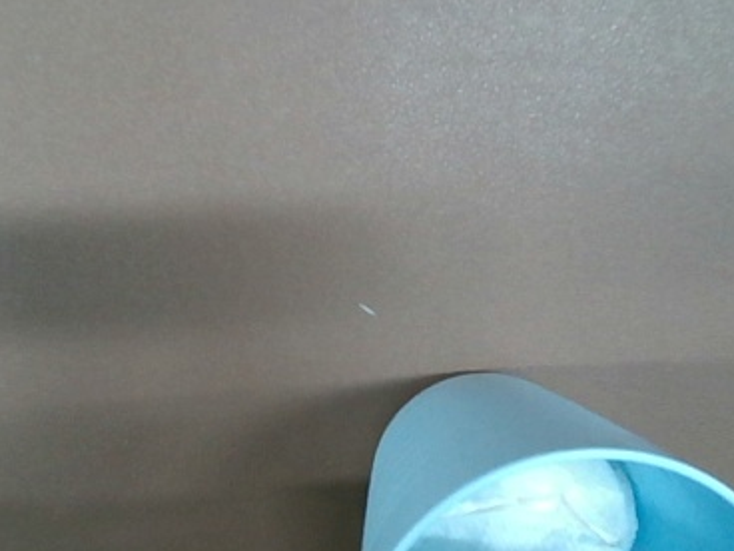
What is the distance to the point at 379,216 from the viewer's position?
0.628 feet

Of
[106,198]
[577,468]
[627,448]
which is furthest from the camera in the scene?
[106,198]

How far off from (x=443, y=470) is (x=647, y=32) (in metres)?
0.120

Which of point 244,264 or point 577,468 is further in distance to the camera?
point 244,264

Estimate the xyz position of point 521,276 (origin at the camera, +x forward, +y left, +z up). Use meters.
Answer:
(0.195, -0.039, 0.000)

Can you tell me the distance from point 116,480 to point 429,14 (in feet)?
0.462

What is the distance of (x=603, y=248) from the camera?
19.5 centimetres

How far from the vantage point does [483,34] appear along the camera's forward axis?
187mm

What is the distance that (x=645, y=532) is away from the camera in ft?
0.560

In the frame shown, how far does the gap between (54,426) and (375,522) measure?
9.6 centimetres

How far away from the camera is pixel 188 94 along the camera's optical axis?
0.607ft

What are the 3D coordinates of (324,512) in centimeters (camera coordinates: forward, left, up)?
(20.2, 1.1, -6.3)

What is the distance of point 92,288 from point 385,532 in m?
0.102

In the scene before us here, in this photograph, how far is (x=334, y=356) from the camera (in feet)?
0.643

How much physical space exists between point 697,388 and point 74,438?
0.162m

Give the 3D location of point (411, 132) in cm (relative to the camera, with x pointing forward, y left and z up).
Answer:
(18.9, -1.1, 3.4)

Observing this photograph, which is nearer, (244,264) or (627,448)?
(627,448)

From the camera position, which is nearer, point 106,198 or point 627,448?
point 627,448

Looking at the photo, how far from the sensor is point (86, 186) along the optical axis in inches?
7.36

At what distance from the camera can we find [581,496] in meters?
0.167

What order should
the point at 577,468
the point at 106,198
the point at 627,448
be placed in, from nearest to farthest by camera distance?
1. the point at 627,448
2. the point at 577,468
3. the point at 106,198

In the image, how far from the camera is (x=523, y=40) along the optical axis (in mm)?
187
